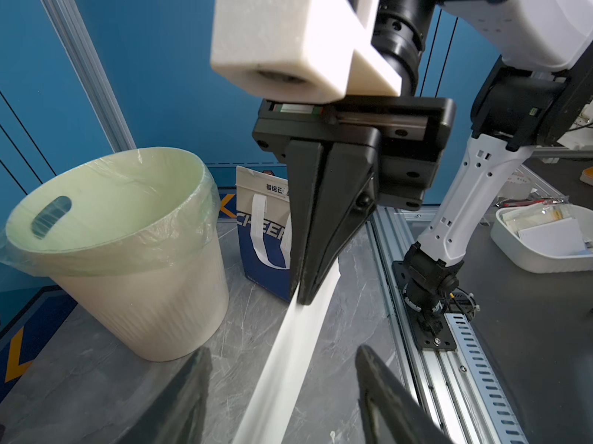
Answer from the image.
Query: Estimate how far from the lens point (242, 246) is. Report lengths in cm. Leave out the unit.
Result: 54
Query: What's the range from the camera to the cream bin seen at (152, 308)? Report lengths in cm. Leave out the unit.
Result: 36
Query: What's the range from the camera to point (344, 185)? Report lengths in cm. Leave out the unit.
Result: 12
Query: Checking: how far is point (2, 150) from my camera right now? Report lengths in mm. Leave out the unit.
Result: 434
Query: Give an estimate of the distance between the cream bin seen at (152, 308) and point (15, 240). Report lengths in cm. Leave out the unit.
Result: 18
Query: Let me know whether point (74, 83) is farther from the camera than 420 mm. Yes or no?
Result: Yes
